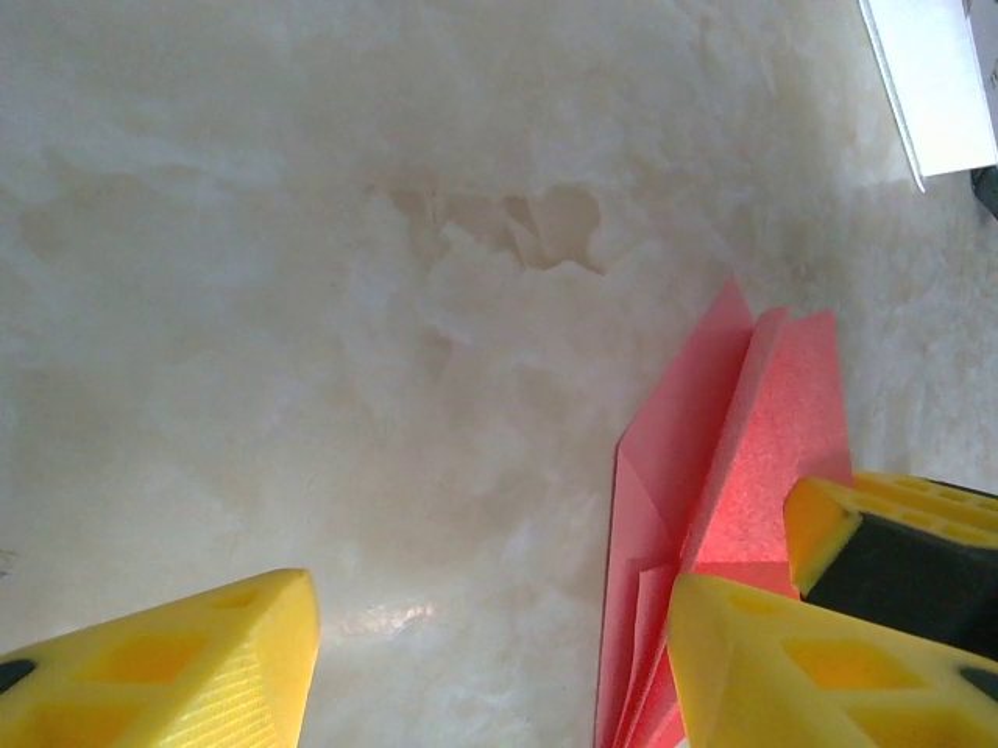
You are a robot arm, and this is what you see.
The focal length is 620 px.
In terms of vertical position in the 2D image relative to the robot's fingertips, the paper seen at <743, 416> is further up.
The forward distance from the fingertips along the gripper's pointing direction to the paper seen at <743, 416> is 14.2 cm.
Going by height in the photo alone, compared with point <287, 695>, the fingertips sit higher.
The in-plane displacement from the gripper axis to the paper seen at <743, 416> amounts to 9.9 cm to the right and 4.8 cm down.
